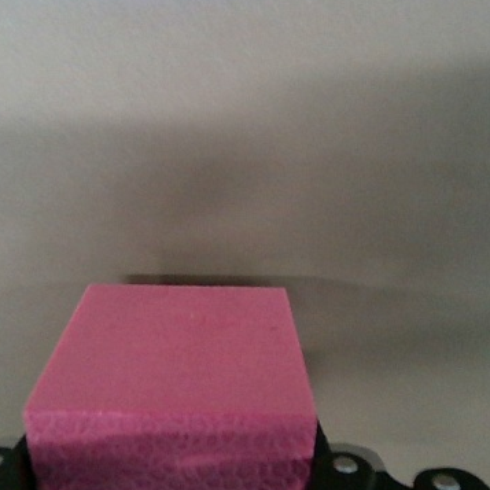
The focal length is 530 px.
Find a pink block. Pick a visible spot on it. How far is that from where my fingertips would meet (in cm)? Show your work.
Where the fingertips would meet: pixel (183, 428), depth ≈ 16.4 cm
Pink block: pixel (172, 416), depth ≈ 10.8 cm
Ahead = object depth - fingertip depth = 10.8 - 16.4 = -5.6 cm
Right of the fingertips ≈ 0.1 cm
Down from the fingertips ≈ -2.3 cm
Total distance = sqrt(ahead^2 + right^2 + down^2) = sqrt((-5.6)^2 + 0.1^2 + (-2.3)^2) = 6.1 cm
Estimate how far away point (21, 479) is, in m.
0.106
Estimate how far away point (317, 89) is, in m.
0.150
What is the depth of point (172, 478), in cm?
11.3
